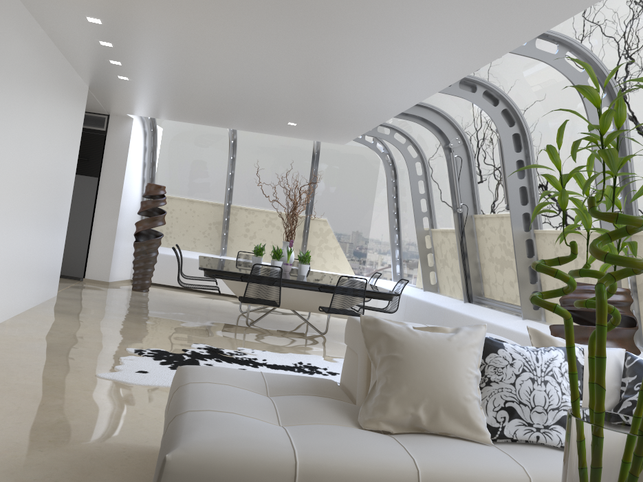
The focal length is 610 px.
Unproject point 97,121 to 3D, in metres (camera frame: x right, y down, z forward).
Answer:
(-4.21, -2.25, 11.53)

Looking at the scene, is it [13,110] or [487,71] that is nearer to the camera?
[13,110]

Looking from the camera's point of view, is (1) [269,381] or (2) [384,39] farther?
(2) [384,39]

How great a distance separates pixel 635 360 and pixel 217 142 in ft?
30.9

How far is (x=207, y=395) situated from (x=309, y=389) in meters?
0.61

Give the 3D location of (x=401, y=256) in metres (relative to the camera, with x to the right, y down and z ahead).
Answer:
(1.52, 0.30, 11.60)

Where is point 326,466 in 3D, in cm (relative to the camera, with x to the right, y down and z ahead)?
(2, 80, 216)

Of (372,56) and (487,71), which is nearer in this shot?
(372,56)

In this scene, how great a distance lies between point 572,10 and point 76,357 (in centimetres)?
452

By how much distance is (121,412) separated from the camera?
3849 millimetres

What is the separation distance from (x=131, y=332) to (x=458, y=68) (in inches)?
167

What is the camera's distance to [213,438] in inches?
85.7

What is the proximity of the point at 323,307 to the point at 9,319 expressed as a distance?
343cm

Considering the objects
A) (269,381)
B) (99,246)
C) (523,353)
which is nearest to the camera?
(523,353)

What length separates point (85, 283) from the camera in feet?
33.8

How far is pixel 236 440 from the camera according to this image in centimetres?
219

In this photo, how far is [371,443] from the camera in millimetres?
2375

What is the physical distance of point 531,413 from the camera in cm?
266

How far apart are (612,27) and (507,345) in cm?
309

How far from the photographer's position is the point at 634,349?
4310 millimetres

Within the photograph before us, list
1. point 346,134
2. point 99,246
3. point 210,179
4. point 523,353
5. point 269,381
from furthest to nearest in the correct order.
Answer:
1. point 210,179
2. point 99,246
3. point 346,134
4. point 269,381
5. point 523,353

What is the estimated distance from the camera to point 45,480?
9.02 feet

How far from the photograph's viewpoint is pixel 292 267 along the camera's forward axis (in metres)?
10.6
